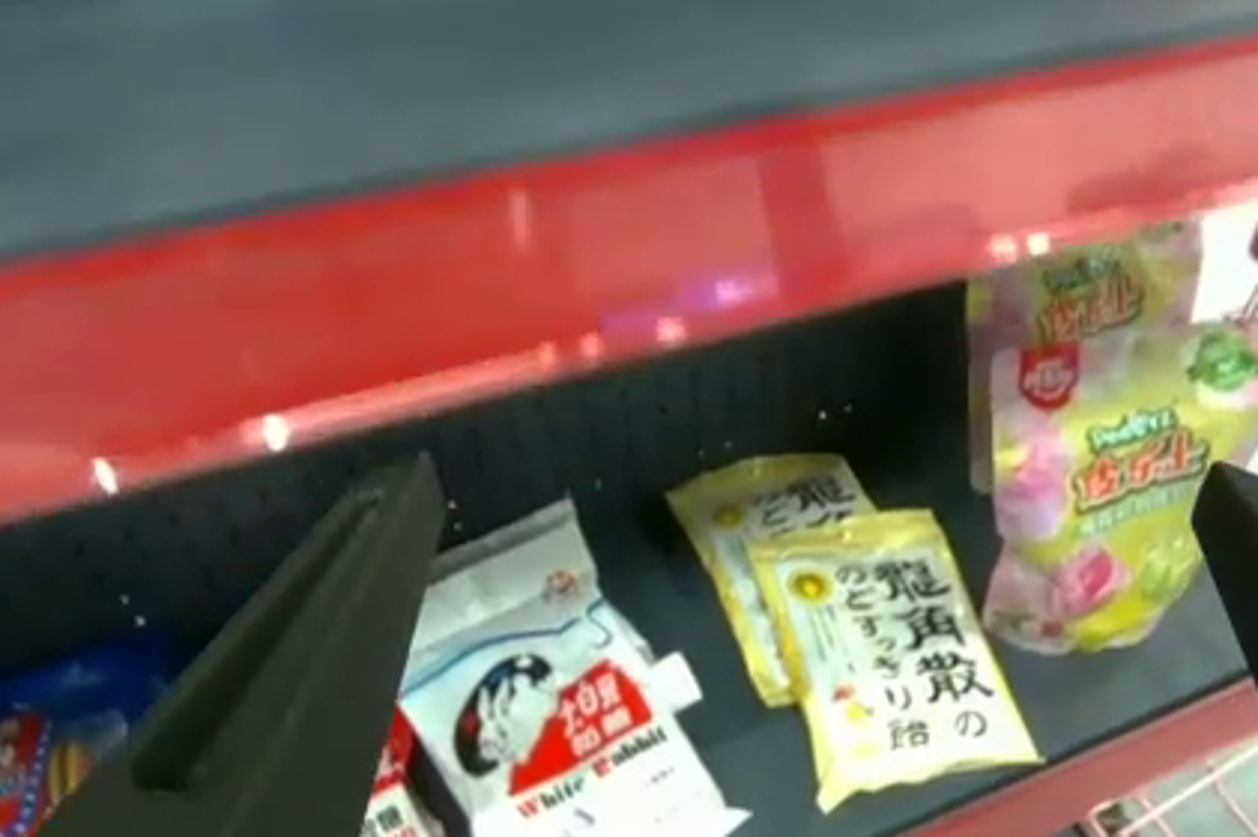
1. I'm curious how wide the yellow bag seen at (900, 647) is.
Approximately 4.9 inches
2. Estimate how far from the lens the white bag seen at (557, 742) is.
Approximately 20.6 inches
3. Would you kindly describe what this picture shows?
Several colorful packaged goods stand or lie on a dark shelf with red edges, with the dark fingers of a gripper reaching into view.
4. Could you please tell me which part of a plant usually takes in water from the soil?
The roots
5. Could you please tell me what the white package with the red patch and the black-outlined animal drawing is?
It is a bag of White Rabbit candy.
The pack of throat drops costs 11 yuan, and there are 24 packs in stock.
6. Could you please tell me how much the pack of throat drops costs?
11 yuan
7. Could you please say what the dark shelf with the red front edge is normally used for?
It is normally used for holding and displaying goods.
